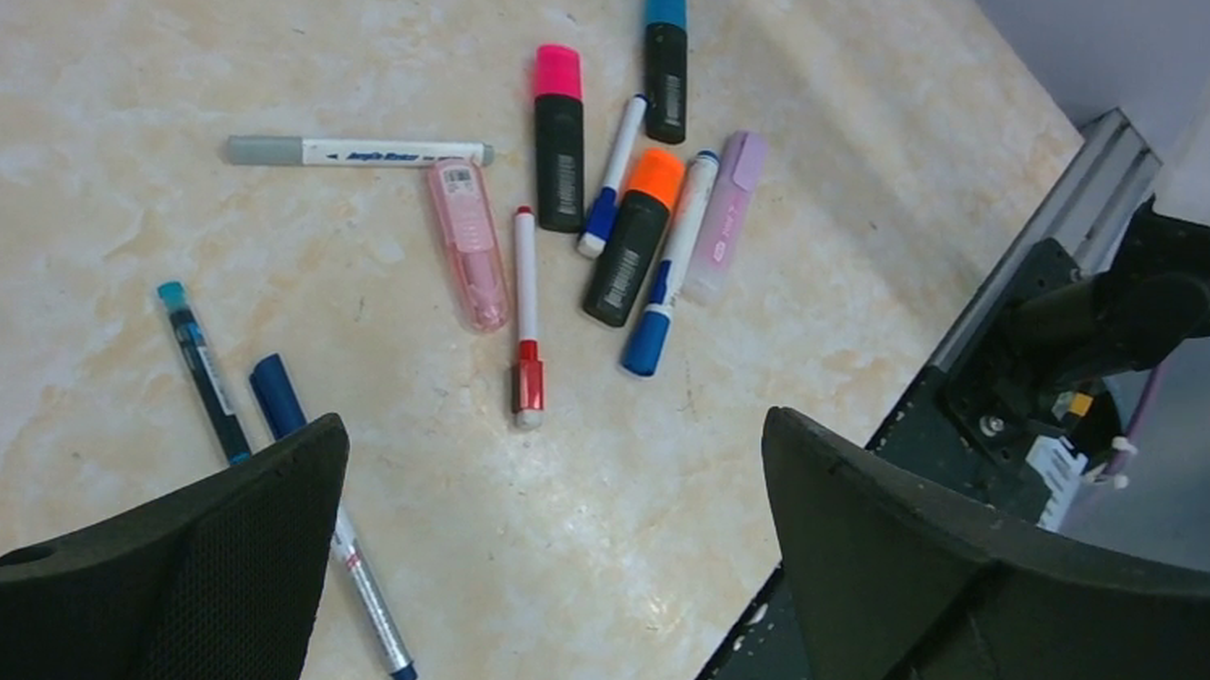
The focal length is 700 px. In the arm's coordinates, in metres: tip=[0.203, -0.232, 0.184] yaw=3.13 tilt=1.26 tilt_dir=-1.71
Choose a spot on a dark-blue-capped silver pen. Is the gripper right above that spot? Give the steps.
Dark-blue-capped silver pen: at (371, 601)
Spot straight below the gripper: (414, 513)
Gap right in the image ≈ -0.016 m
Gap up in the image ≈ -0.035 m
Image right, in the arm's axes = (cos(yaw), sin(yaw)) = (cos(3.13), sin(3.13)) = (-1.000, 0.012)
Image up, in the arm's axes = (-sin(yaw), cos(yaw)) = (-0.012, -1.000)
Move = gap right × image right + gap up × image up = -0.016 × (-1.000, 0.012) + (-0.035) × (-0.012, -1.000) = (0.016, 0.035) m
New position = tip + move = (0.203, -0.232) + (0.016, 0.035) = (0.219, -0.197) m
Distance to move = √(0.016² + 0.035²) = 0.038 m
Lined up (within 0.02 m)? 0.038 ≥ 0.02, so no
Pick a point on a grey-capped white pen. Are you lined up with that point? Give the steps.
Grey-capped white pen: at (355, 151)
Spot straight below the gripper: (414, 513)
Gap right in the image ≈ -0.043 m
Gap up in the image ≈ 0.161 m
Image right, in the arm's axes = (cos(yaw), sin(yaw)) = (cos(3.13), sin(3.13)) = (-1.000, 0.012)
Image up, in the arm's axes = (-sin(yaw), cos(yaw)) = (-0.012, -1.000)
Move = gap right × image right + gap up × image up = -0.043 × (-1.000, 0.012) + 0.161 × (-0.012, -1.000) = (0.041, -0.162) m
New position = tip + move = (0.203, -0.232) + (0.041, -0.162) = (0.244, -0.394) m
Distance to move = √(0.041² + (-0.162)²) = 0.167 m
Lined up (within 0.02 m)? 0.167 ≥ 0.02, so no
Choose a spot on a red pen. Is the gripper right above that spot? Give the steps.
Red pen: at (525, 316)
Spot straight below the gripper: (414, 513)
Gap right in the image ≈ 0.044 m
Gap up in the image ≈ 0.093 m
Image right, in the arm's axes = (cos(yaw), sin(yaw)) = (cos(3.13), sin(3.13)) = (-1.000, 0.012)
Image up, in the arm's axes = (-sin(yaw), cos(yaw)) = (-0.012, -1.000)
Move = gap right × image right + gap up × image up = 0.044 × (-1.000, 0.012) + 0.093 × (-0.012, -1.000) = (-0.045, -0.092) m
New position = tip + move = (0.203, -0.232) + (-0.045, -0.092) = (0.158, -0.324) m
Distance to move = √((-0.045)² + (-0.092)²) = 0.102 m
Lined up (within 0.02 m)? 0.102 ≥ 0.02, so no
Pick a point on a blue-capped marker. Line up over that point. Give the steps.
Blue-capped marker: at (664, 57)
Spot straight below the gripper: (414, 513)
Gap right in the image ≈ 0.122 m
Gap up in the image ≈ 0.264 m
Image right, in the arm's axes = (cos(yaw), sin(yaw)) = (cos(3.13), sin(3.13)) = (-1.000, 0.012)
Image up, in the arm's axes = (-sin(yaw), cos(yaw)) = (-0.012, -1.000)
Move = gap right × image right + gap up × image up = 0.122 × (-1.000, 0.012) + 0.264 × (-0.012, -1.000) = (-0.125, -0.263) m
New position = tip + move = (0.203, -0.232) + (-0.125, -0.263) = (0.078, -0.495) m
Distance to move = √((-0.125)² + (-0.263)²) = 0.291 m
Already lined up (within 0.02 m)? 0.291 ≥ 0.02, so no
